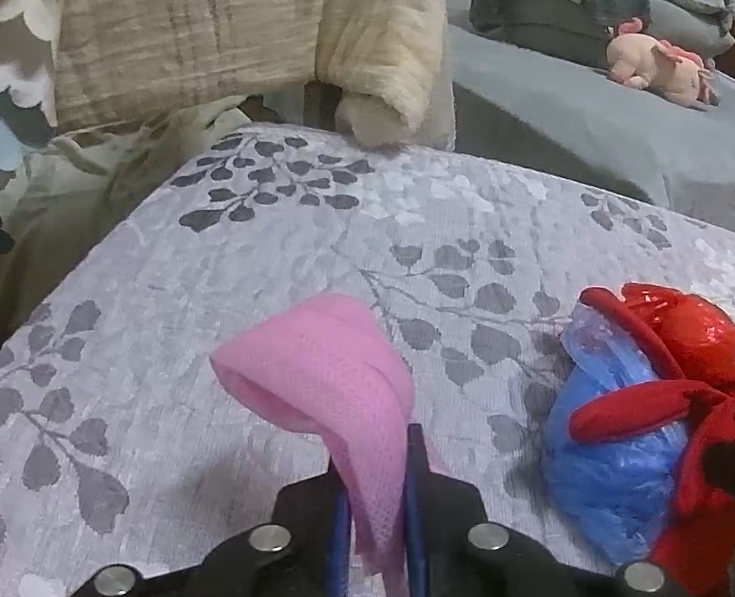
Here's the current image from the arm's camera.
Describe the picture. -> A black gripper holds a piece of pink fabric over a grey floral bedspread, with blue and red items on the right and a pink plush toy in the background.
Find the distance between the spot at (704, 351) and the camera. -> Depth: 20.6 centimetres.
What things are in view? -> Pink cloth, gripper, floral bedspread, blue and red plastic bags, red fabric item, pink plush toy
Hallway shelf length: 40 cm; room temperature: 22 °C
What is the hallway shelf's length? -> 40 cm
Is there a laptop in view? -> No, there is no laptop in view.
